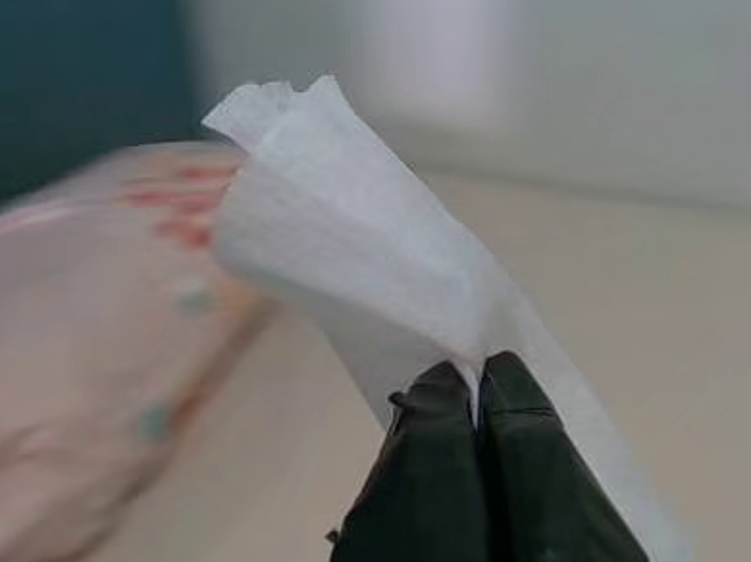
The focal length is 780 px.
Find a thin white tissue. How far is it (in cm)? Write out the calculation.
Position in the image: (328, 222)
Edge pixels: (375, 411), (514, 286)
Apparent size = √((514 − 375)² + (411 − 286)²) = 187 px
Actual size ≈ 2.8 cm
Depth = focal length × actual size / apparent size = 780 × 2.8 / 187 = 11.7 cm
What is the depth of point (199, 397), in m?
0.720
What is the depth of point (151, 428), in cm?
62.8
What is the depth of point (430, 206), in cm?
11.8
